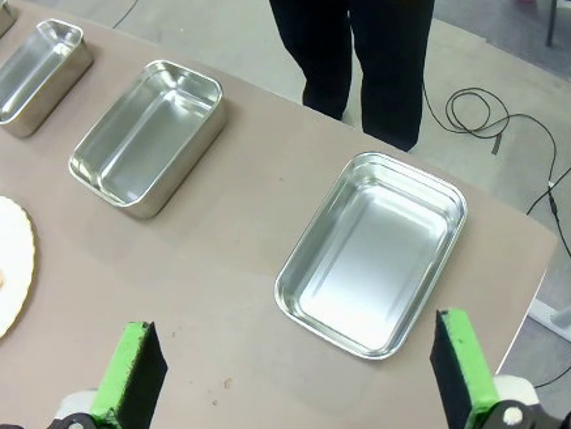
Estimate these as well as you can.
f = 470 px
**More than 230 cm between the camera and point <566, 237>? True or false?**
False.

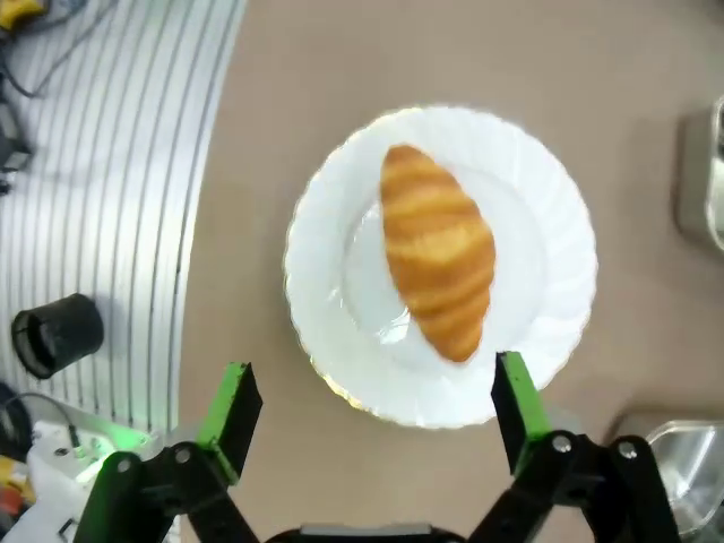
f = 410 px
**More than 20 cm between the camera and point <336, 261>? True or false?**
True.

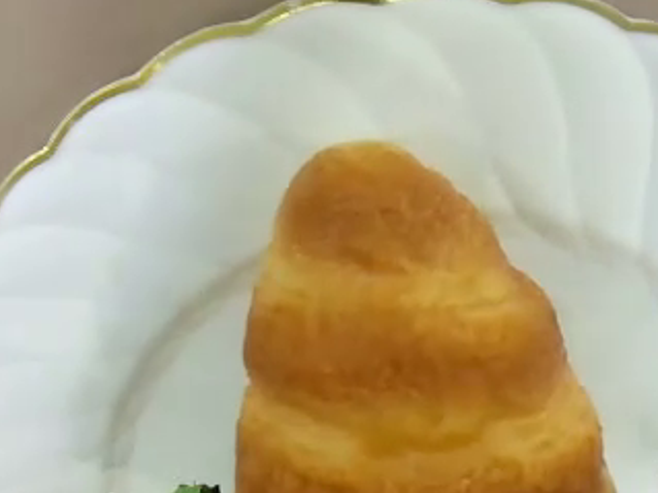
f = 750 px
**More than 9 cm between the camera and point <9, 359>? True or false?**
True.

